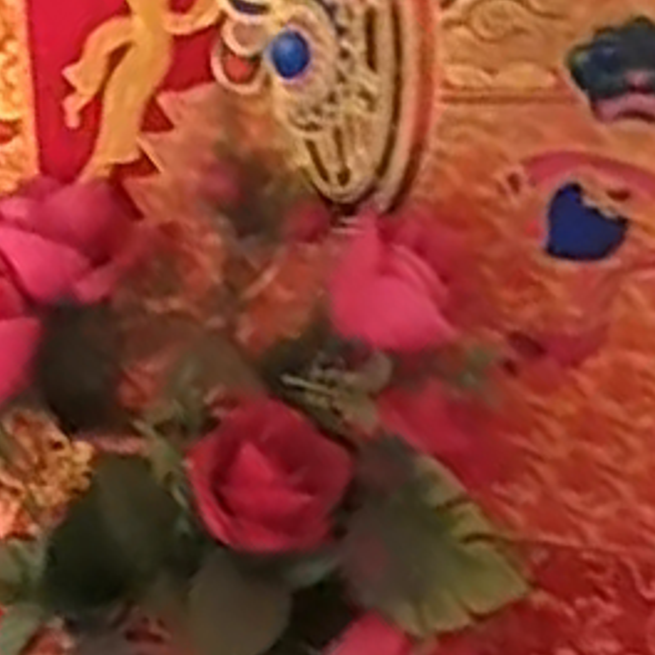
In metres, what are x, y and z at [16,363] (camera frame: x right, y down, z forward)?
(-0.130, 0.015, 0.614)

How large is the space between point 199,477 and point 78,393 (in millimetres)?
105

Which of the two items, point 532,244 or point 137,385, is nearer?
point 532,244

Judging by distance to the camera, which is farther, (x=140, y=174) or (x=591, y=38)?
(x=140, y=174)

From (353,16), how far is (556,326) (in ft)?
0.478

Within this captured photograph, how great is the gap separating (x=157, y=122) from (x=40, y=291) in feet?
0.287

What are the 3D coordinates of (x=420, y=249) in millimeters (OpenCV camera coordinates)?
(35, -29, 563)

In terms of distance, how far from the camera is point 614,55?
56.4 centimetres

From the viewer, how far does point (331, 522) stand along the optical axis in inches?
22.87

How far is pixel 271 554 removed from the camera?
58.2cm

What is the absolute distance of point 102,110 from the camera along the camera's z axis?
2.059 feet

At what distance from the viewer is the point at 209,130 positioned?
0.617 m

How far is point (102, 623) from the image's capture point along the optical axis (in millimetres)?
679

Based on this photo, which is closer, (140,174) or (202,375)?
(202,375)

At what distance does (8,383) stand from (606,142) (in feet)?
0.858

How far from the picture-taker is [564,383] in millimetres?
604

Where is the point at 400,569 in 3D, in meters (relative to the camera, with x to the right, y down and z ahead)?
(0.026, 0.087, 0.534)

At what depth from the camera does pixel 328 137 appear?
604 mm

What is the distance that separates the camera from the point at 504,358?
23.93 inches

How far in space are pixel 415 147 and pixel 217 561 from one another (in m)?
0.182

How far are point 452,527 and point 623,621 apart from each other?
0.146 meters
